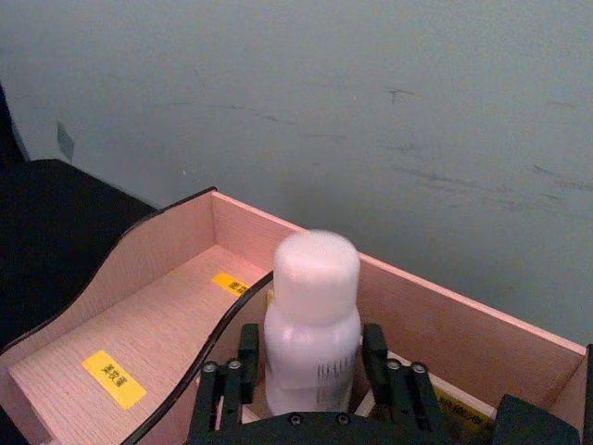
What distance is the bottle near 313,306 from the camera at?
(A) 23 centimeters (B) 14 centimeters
(B)
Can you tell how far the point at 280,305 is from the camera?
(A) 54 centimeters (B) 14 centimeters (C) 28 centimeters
(B)
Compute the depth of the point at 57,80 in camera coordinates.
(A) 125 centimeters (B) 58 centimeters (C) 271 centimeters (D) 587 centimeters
(B)
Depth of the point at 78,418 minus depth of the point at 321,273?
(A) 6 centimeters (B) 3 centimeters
(A)
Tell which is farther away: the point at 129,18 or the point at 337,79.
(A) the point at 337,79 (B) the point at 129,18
(B)
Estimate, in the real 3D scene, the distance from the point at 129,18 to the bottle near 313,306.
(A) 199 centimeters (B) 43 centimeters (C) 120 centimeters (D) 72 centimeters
(B)
